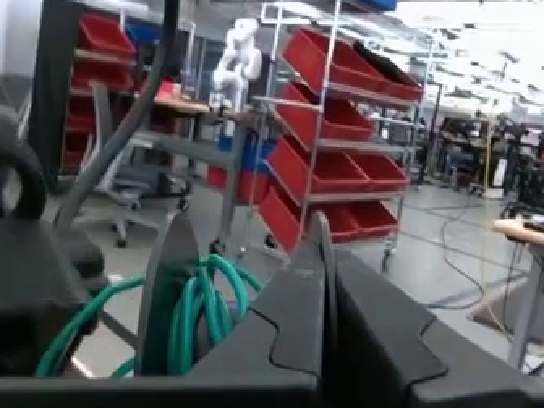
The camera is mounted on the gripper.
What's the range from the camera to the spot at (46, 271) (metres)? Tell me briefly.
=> Somewhere near 0.14 m.
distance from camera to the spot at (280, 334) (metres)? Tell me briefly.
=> Somewhere near 0.07 m.
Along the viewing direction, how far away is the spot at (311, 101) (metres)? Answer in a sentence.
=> I'd estimate 3.00 m.
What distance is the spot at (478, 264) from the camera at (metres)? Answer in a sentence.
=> The camera is 3.95 m from the spot at (478, 264).
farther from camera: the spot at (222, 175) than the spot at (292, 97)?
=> yes
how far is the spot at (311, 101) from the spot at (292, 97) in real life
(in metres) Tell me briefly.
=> Estimated: 0.12 m.
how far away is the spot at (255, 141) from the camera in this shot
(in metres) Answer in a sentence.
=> The camera is 3.37 m from the spot at (255, 141).
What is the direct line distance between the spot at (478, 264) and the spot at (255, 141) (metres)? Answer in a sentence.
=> I get 1.96 m.
